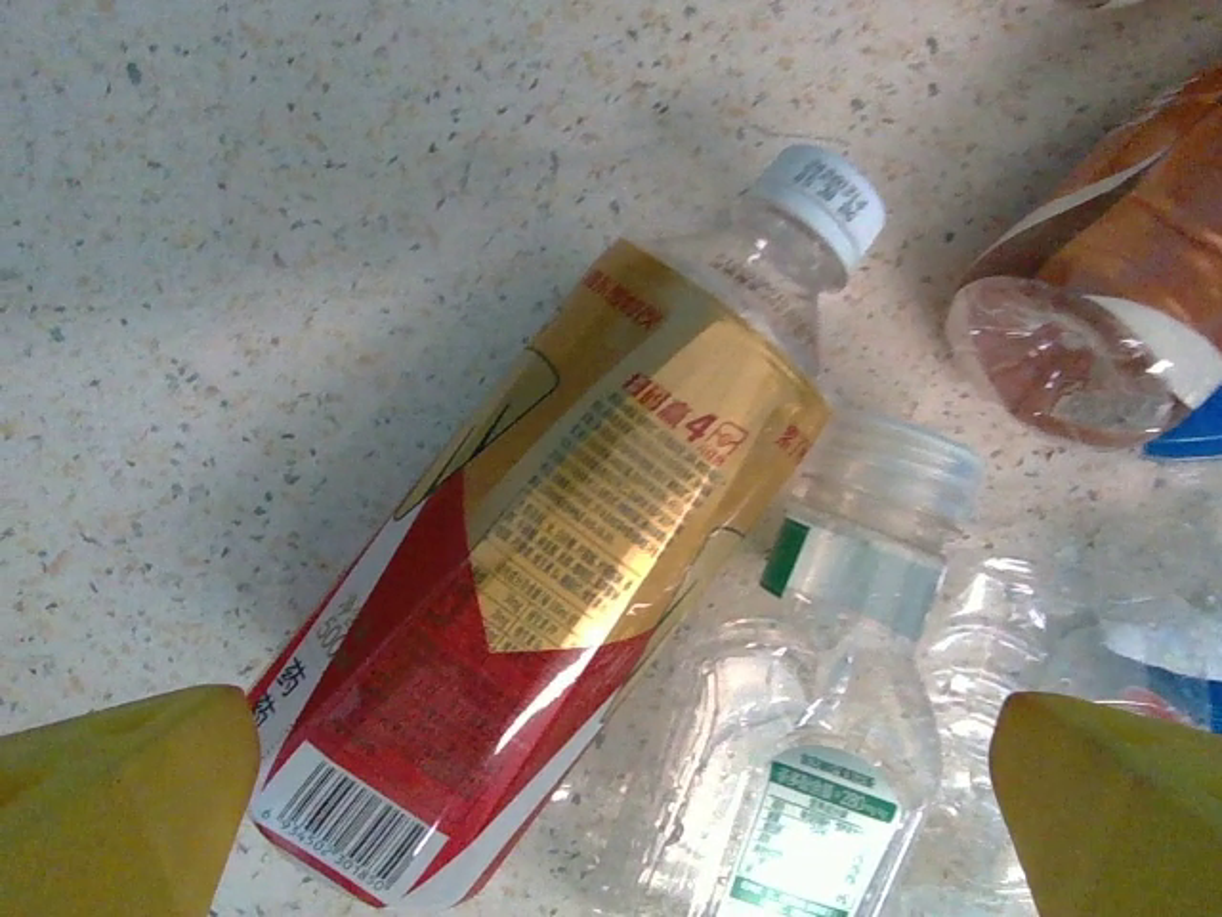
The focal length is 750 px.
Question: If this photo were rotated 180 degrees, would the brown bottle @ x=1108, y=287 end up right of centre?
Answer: No

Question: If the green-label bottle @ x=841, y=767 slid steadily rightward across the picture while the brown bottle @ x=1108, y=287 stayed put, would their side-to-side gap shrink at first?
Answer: Yes

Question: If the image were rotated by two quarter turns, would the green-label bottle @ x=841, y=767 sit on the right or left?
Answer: Left

